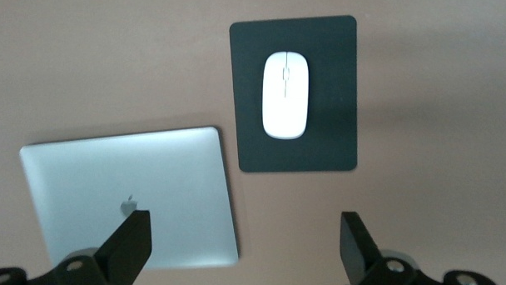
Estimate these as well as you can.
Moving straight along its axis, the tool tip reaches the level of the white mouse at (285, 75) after 247 mm.
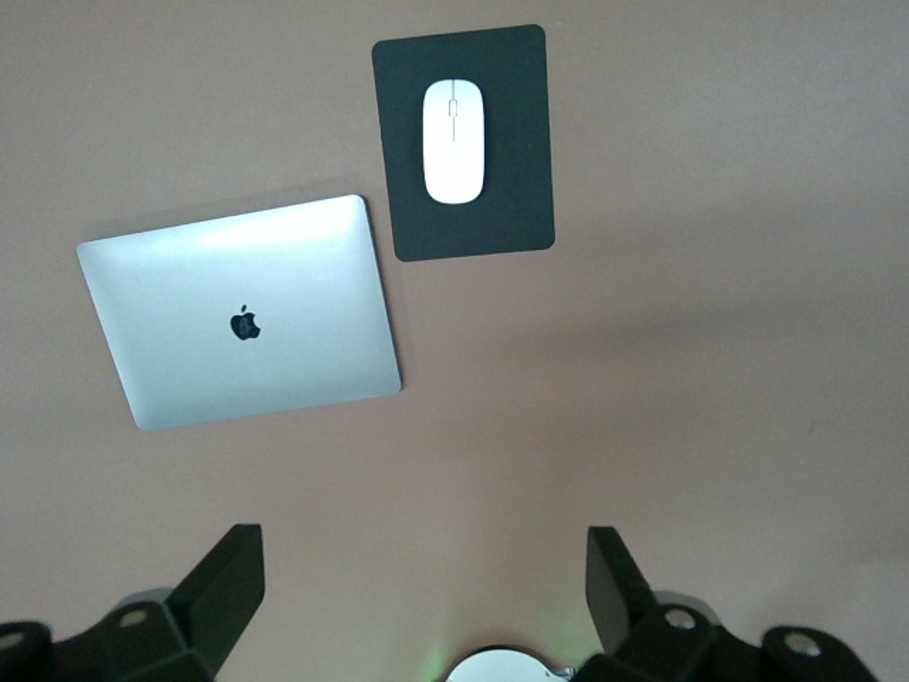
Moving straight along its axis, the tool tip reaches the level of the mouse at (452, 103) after 367 mm.
